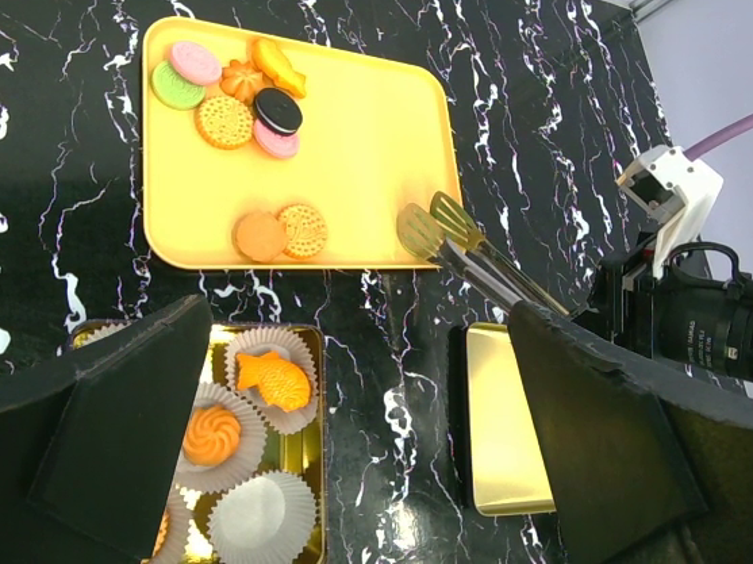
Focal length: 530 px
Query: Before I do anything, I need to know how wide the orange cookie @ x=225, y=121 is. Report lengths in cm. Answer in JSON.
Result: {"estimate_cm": 4.6}
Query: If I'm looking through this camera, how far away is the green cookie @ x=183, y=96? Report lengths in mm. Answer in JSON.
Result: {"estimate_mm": 436}
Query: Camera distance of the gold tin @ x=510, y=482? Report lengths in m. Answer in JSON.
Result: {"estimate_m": 0.504}
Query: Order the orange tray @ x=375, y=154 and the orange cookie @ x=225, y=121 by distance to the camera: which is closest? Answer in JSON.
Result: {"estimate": "orange cookie"}
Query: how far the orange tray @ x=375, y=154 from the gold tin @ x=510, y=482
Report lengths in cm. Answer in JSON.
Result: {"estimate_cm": 34.4}
